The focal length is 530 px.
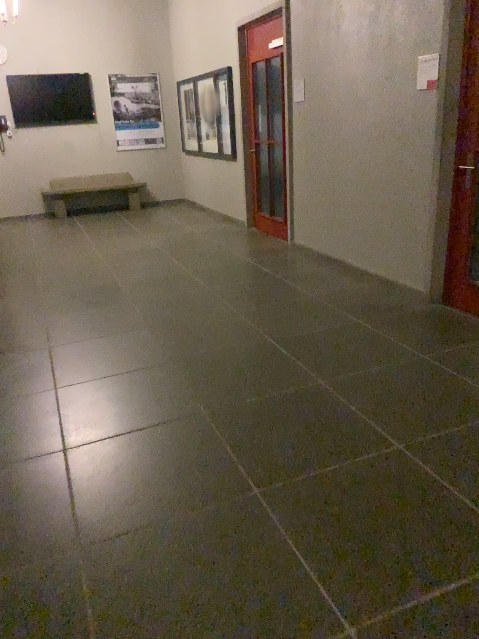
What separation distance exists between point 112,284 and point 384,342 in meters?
2.69

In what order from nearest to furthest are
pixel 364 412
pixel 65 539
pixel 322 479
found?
pixel 65 539 < pixel 322 479 < pixel 364 412

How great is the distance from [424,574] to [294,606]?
0.43 meters

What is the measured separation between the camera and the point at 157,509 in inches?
81.0

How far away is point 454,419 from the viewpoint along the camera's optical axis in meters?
2.52

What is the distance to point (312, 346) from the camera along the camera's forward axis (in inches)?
133

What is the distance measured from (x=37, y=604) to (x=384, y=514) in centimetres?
122

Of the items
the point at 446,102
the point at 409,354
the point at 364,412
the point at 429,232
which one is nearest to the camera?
the point at 364,412

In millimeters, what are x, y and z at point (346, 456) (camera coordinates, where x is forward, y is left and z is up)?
(2283, -466, -621)

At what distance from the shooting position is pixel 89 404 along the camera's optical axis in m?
2.86

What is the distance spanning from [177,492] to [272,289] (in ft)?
8.64

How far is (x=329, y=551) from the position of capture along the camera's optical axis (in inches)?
70.6

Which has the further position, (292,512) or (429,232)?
(429,232)

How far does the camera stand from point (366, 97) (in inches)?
169

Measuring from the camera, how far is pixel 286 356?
10.7 feet

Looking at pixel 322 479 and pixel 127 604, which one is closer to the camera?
pixel 127 604

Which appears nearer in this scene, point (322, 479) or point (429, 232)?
point (322, 479)

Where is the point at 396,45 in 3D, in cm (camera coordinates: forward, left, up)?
(388, -116, 196)

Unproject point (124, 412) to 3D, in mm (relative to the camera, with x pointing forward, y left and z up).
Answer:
(2766, 593, -518)

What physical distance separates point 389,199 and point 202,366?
217cm

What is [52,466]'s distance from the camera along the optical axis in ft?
7.73

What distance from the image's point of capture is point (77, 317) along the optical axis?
13.8ft

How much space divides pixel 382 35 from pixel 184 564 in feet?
12.8
